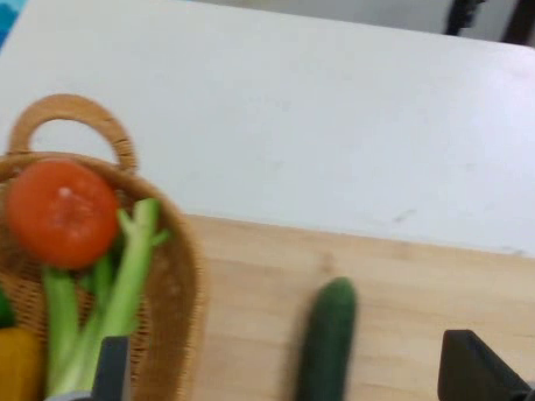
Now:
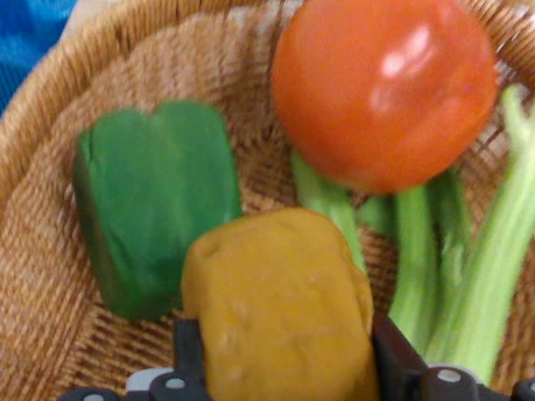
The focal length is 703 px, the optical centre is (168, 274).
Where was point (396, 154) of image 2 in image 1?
[66, 248]
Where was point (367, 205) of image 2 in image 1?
[83, 278]
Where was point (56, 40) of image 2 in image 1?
out of view
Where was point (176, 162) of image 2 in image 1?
out of view
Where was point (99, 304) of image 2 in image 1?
out of view
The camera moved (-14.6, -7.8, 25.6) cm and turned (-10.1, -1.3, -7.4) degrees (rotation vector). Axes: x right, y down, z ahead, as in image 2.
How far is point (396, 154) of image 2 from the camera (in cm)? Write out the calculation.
Same point in image 1: (66, 248)
Lens distortion: small
Corrected for the turn = (66, 248) rotated by (10.1, 1.3, 7.4) degrees = (92, 110)
Parallax in x = 92 − 396 = -304 px
Pixels from centre = 92 − 168 = -76 px
Depth = (focal length × move right − pixels from centre × move ahead) ÷ parallax = (703 × (-14.6) − (-76) × 25.6) ÷ (-304) = (-10263.8 − (-1945.6)) ÷ (-304) = -8318.2 ÷ (-304) = 27.4 cm
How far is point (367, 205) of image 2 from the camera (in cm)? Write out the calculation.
Same point in image 1: (83, 278)
Lens distortion: small
Corrected for the turn = (83, 278) rotated by (10.1, 1.3, 7.4) degrees = (106, 143)
Parallax in x = 106 − 367 = -261 px
Pixels from centre = 106 − 168 = -62 px
Depth = (focal length × move right − pixels from centre × move ahead) ÷ parallax = (703 × (-14.6) − (-62) × 25.6) ÷ (-261) = (-10263.8 − (-1587.2)) ÷ (-261) = -8676.6 ÷ (-261) = 33.2 cm
